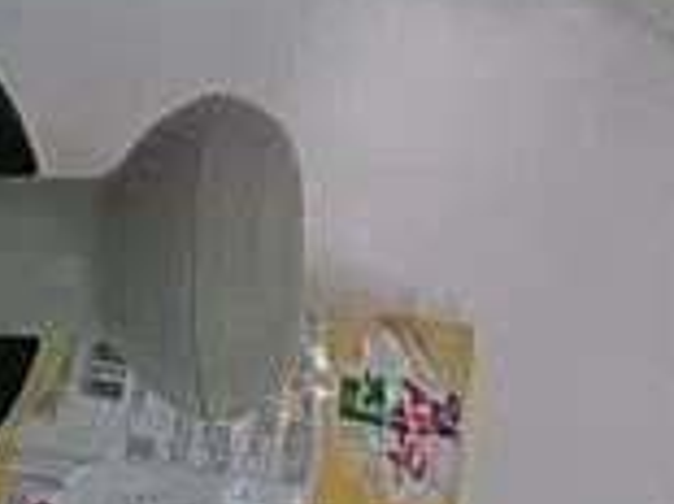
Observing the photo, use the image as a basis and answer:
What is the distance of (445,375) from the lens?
0.444 metres

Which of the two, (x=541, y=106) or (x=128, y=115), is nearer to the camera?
(x=128, y=115)

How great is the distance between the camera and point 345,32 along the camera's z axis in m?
0.499

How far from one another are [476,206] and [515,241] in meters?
0.036

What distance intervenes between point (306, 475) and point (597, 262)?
0.295 meters

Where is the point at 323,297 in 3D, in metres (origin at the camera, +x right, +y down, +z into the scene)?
(-0.007, 0.023, 0.472)

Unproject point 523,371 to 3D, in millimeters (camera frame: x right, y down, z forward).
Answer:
(108, 69, 547)

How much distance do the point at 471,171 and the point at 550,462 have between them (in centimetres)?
17.5

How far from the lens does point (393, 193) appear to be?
507 mm

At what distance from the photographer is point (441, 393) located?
0.438m

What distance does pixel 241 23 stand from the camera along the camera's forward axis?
46.2 cm

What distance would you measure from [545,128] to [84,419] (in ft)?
1.168

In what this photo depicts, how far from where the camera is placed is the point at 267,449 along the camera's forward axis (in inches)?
14.34

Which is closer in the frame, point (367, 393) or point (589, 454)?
point (367, 393)

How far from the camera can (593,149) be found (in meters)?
0.605

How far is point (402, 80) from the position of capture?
51.8 cm

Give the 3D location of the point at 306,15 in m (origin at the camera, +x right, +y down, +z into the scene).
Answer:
(-0.016, -0.122, 0.487)

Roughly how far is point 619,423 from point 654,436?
36 millimetres

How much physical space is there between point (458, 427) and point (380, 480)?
0.064 metres

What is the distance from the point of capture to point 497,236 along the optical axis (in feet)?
1.798

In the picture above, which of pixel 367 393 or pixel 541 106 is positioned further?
pixel 541 106
